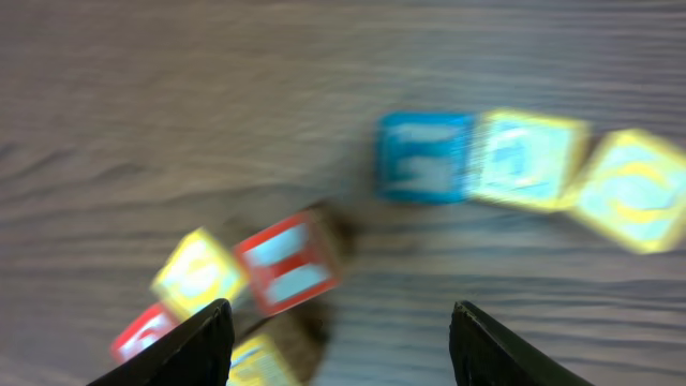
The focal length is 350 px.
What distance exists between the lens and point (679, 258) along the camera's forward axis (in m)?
0.13

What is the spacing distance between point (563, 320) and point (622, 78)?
97 mm

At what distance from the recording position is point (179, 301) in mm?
135

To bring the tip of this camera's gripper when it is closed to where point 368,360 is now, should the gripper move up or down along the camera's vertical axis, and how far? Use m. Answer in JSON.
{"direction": "down", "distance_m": 0.040}

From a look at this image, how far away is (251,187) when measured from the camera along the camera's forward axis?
164 mm

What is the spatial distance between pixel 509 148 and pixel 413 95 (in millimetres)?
52

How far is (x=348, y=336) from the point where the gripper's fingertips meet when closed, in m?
0.07

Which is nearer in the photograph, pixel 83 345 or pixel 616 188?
pixel 616 188

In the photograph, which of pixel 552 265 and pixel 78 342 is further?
pixel 78 342

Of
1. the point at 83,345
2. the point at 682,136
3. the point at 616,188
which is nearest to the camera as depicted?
the point at 616,188

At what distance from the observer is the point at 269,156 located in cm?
16.2

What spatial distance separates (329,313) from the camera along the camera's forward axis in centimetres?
15.6

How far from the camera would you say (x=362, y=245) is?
153 mm

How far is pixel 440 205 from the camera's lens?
0.14 meters

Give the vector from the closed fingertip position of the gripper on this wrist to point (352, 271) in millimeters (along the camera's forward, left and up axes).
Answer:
(59, -6, -1)

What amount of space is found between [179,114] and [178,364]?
0.14m

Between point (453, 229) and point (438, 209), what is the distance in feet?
0.03

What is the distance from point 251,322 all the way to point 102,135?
128mm

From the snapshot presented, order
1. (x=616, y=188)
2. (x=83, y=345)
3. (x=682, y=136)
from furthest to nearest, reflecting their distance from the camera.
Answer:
(x=83, y=345) → (x=682, y=136) → (x=616, y=188)

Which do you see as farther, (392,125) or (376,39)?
(376,39)

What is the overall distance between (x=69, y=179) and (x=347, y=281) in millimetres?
159

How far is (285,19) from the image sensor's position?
6.30 inches

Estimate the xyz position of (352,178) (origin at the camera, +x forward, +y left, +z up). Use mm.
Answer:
(154, -5, 6)

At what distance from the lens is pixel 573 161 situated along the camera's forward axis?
0.11 metres

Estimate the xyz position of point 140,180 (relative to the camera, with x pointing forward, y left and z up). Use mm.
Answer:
(176, 101, 6)

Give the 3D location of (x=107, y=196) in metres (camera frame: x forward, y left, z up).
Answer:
(0.180, 0.121, -0.003)

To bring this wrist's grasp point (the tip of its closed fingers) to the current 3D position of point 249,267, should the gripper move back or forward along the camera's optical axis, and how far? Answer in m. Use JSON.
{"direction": "forward", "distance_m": 0.036}
